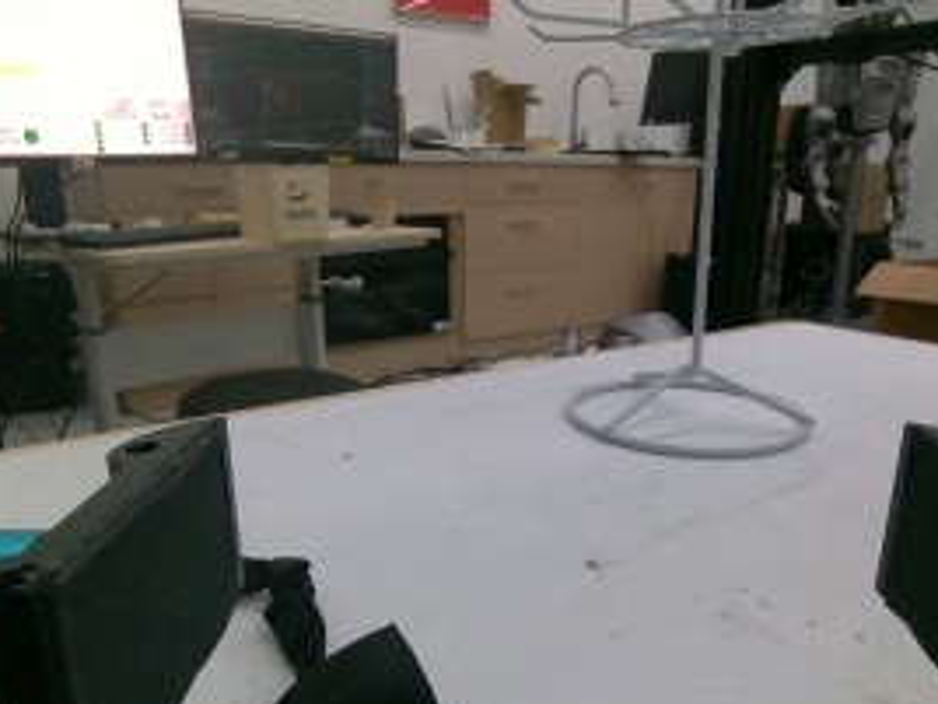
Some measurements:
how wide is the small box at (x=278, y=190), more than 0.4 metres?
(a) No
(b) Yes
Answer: (a) No
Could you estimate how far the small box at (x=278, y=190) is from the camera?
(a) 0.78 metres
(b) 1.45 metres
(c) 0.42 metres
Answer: (b) 1.45 metres
